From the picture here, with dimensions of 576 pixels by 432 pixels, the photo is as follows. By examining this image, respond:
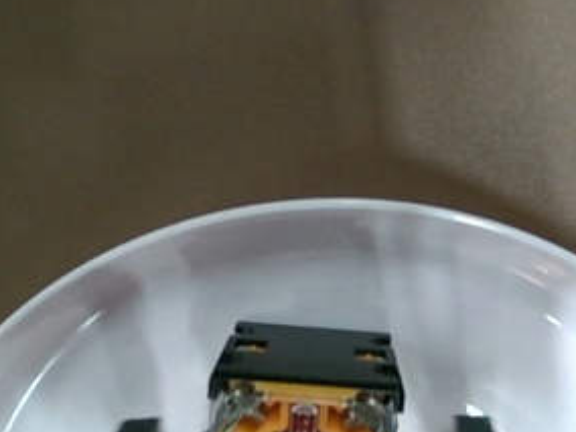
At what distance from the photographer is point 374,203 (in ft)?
0.468

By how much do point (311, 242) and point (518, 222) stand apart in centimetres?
4.3

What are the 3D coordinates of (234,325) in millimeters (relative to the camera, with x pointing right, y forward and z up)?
(-10, 161, -22)

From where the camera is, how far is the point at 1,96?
0.158 meters

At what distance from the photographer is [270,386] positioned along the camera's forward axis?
0.461 feet

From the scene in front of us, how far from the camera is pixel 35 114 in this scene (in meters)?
0.159

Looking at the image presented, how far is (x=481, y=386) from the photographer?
0.524 ft

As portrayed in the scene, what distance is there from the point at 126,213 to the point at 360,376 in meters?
0.057

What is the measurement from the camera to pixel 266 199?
15.9 cm

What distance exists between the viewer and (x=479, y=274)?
5.94 inches

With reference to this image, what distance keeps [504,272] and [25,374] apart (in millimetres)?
96

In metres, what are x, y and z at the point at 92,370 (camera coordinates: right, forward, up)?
(-0.039, 0.164, -0.031)

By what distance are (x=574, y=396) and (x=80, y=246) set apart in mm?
105

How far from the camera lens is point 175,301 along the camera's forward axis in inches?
6.22

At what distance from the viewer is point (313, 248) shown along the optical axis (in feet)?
0.497

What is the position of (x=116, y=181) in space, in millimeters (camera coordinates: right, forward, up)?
(-34, 160, 7)

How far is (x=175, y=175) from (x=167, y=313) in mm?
27
